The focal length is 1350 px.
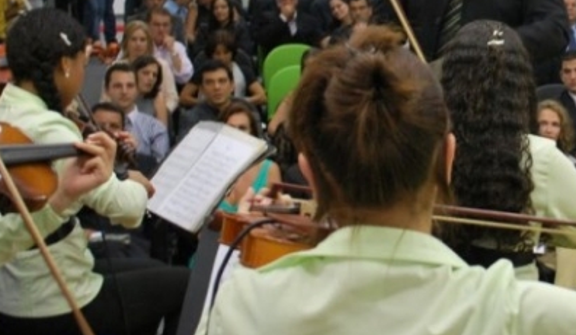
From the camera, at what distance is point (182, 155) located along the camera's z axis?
2957mm

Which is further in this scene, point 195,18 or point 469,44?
point 195,18

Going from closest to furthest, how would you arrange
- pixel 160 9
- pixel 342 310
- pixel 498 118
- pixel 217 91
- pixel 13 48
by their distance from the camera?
pixel 342 310 < pixel 498 118 < pixel 13 48 < pixel 217 91 < pixel 160 9

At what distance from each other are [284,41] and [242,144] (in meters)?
6.42

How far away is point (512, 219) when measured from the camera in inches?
99.3

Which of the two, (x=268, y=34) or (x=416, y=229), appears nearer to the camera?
(x=416, y=229)

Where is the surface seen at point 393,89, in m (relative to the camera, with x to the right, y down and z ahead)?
(0.12, -0.09, 1.55)

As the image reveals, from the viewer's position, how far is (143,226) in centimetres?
490

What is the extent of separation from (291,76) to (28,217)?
4.89 meters

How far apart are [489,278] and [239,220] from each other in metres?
0.83

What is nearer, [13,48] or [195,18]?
[13,48]

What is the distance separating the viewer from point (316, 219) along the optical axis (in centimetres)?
173

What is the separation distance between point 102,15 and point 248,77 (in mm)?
3574

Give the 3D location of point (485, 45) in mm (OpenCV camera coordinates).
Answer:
(392, -242, 2697)

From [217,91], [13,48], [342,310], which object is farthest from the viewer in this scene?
[217,91]

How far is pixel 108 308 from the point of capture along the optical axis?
3266 mm

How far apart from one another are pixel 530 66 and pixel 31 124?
1092 mm

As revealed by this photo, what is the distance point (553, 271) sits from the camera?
4.89 m

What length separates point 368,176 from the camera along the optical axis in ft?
5.09

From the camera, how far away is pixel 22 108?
10.0 ft

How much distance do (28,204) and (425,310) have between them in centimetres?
114

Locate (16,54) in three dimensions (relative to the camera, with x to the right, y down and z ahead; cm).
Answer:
(-63, -26, 314)

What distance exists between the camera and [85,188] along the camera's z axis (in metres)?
2.60
